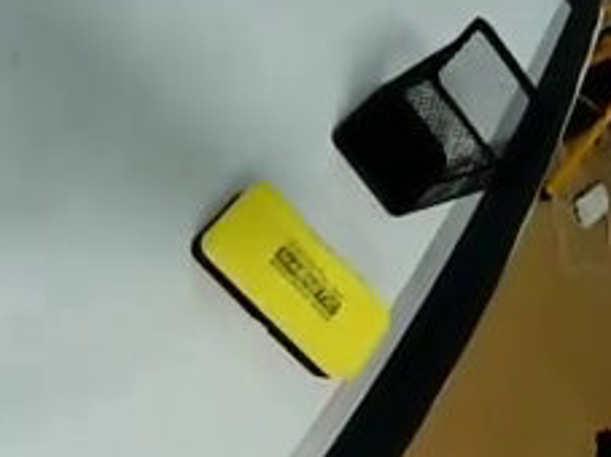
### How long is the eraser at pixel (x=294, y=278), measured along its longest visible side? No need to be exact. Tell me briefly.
Somewhere around 0.11 meters.

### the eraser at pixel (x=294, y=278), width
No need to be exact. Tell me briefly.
My estimate is 0.05 meters.

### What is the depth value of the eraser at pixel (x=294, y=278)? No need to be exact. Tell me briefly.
About 0.29 meters.

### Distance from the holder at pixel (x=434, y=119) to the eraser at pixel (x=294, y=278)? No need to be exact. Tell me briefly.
Close to 0.11 meters.

